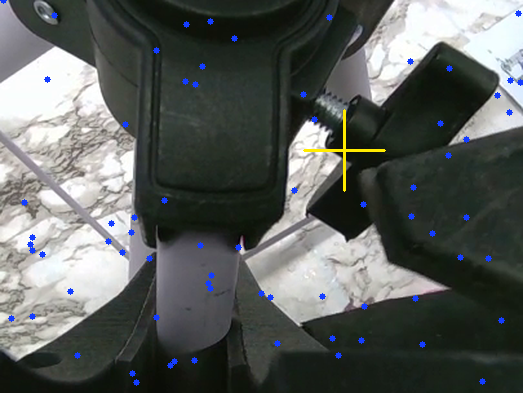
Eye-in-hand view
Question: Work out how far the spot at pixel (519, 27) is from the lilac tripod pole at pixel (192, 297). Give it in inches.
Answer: My estimate is 21 inches.

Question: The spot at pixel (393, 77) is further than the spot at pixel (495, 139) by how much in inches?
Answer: Approximately 15 inches.

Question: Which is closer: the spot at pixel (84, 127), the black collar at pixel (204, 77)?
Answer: The black collar at pixel (204, 77) is the nearer one.

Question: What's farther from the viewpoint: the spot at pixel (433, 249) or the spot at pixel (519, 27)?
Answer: The spot at pixel (519, 27) is deeper.

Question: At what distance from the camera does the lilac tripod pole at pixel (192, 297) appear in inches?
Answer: Estimated at 3 inches.

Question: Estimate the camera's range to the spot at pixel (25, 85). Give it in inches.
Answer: Close to 14 inches.

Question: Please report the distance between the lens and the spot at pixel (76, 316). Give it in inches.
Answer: Depth: 12 inches.

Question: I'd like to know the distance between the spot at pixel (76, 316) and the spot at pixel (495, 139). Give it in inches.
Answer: Close to 11 inches.

